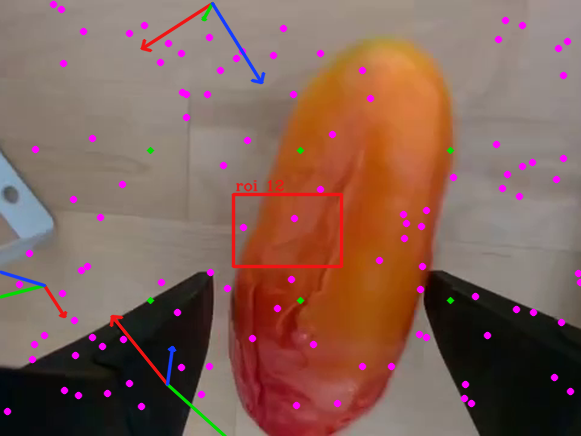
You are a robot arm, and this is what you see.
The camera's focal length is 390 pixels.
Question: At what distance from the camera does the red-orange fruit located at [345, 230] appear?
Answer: 3.7 inches

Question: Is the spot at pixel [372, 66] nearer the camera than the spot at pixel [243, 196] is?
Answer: yes

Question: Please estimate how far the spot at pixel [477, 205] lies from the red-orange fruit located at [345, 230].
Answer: 2.8 inches

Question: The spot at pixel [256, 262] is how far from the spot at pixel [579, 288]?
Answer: 4.9 inches

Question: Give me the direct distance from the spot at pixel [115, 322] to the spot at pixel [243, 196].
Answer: 3.1 inches

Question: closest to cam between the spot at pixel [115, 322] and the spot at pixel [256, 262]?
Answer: the spot at pixel [115, 322]

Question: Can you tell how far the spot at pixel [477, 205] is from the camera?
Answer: 5.6 inches

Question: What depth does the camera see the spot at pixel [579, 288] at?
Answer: 5.7 inches

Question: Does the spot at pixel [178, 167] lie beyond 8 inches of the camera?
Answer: no

